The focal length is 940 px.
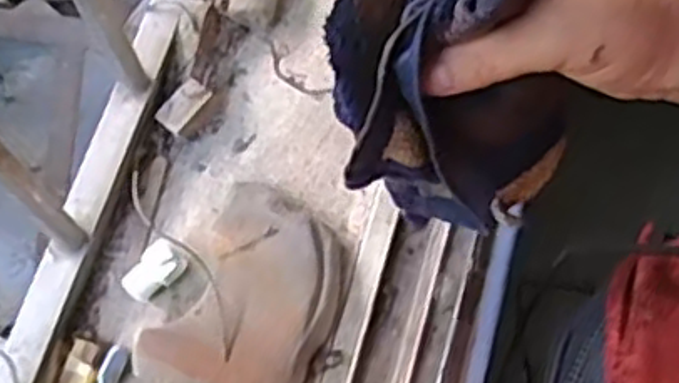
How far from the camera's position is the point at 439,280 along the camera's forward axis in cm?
57.9

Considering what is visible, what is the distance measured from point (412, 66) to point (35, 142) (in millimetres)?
2068

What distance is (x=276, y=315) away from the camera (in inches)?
22.34

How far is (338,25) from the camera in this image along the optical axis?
38.1 cm

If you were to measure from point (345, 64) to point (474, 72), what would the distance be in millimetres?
66

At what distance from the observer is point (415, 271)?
1.916ft

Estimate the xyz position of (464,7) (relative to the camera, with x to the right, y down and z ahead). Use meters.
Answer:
(0.044, -0.064, 0.326)

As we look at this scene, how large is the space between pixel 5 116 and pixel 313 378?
6.078 feet

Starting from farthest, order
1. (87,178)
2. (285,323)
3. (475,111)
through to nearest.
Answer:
(87,178), (285,323), (475,111)

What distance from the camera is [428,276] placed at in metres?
0.578

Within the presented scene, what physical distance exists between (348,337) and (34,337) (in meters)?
0.197

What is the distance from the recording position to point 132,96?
0.646 metres

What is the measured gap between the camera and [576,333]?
48.9 centimetres

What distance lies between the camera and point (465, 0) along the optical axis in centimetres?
32.8

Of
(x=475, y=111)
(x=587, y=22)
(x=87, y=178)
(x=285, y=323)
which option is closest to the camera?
(x=587, y=22)

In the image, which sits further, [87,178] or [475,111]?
[87,178]

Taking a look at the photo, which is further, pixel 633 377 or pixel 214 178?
pixel 214 178

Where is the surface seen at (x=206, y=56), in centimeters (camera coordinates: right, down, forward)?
(-9.4, -9.6, 66.8)

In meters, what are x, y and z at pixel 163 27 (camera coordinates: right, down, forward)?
(-0.126, -0.117, 0.673)

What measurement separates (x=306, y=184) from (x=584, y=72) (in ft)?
1.027

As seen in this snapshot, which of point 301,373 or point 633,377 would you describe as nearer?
point 633,377

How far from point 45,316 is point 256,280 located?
13.9cm

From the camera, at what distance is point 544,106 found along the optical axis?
0.378m
